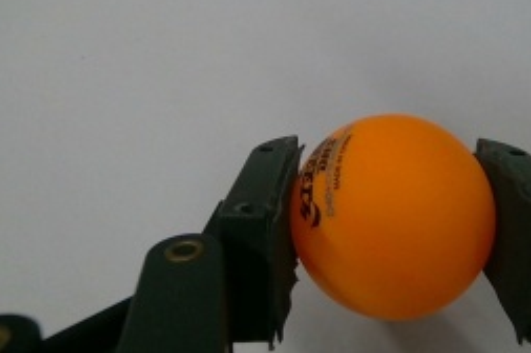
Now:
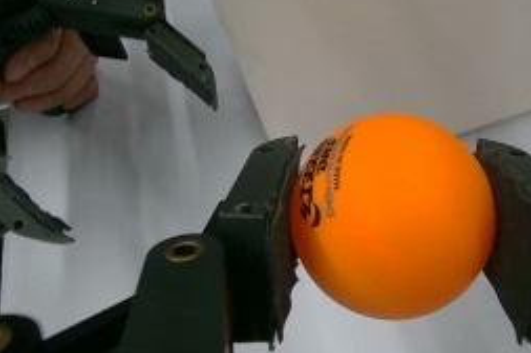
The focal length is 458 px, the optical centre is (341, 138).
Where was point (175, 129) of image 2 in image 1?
out of view
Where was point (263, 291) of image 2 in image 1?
on the gripper
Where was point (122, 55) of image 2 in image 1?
out of view
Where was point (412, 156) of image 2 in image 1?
moved
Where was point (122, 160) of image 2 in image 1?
out of view
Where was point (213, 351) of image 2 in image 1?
on the gripper
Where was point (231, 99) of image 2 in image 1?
out of view
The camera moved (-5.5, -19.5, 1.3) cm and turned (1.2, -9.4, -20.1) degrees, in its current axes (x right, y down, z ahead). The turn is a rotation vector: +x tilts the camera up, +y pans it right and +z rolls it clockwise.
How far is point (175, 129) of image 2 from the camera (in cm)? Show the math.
Same point in image 1: out of view, so can't triangulate
Estimated depth ≈ 27.0 cm
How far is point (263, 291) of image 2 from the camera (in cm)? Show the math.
Same point in image 1: it moves with the camera, so can't triangulate
Estimated depth ≈ 6.7 cm
